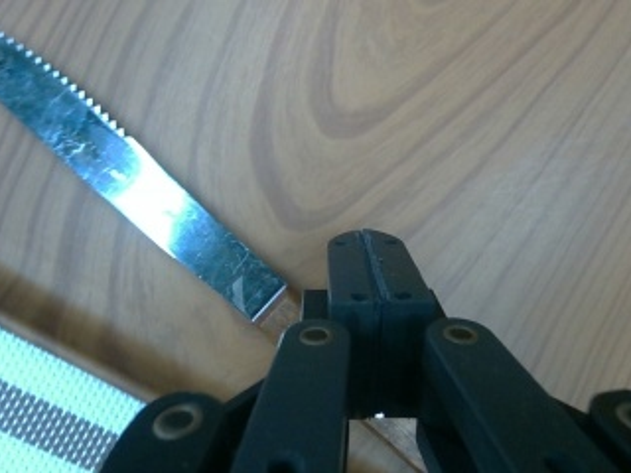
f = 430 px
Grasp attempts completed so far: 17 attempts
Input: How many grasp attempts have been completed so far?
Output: 17 grasp attempts have been completed so far.
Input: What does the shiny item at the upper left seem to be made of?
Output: It seems to be made of metal.
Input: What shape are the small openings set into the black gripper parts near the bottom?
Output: They are round.
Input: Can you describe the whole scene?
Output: A black gripper reaches in from the bottom over a surface with a wood-grain pattern. A shiny blade with a partly toothed edge lies diagonally at the upper left. In the lower left corner is part of a pale, textured item with a darker grey band.
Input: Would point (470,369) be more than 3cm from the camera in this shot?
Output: Yes
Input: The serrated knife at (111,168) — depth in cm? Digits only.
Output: 10.7
